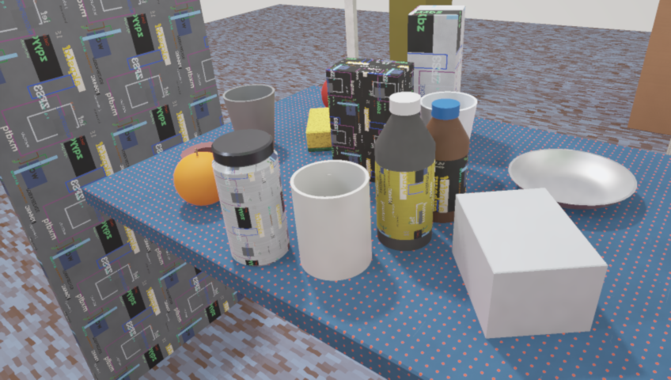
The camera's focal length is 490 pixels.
the depth at pixel (x=536, y=254)? Around 39.6 cm.
i need the depth for the jar located at (x=251, y=196) Around 47.3 cm.
Please tell me the depth of the bottle located at (x=404, y=176) as seen from the camera. Around 48.3 cm.
distance from camera to the cup located at (x=252, y=109)? Around 72.0 cm.
Which one is closer up, pixel (x=59, y=191) or pixel (x=536, y=226)? Pixel (x=536, y=226).
For my depth test, please say which of pixel (x=432, y=97) and pixel (x=271, y=218) is the farther object. Pixel (x=432, y=97).
What's the depth to pixel (x=1, y=72)? Around 90.0 cm.
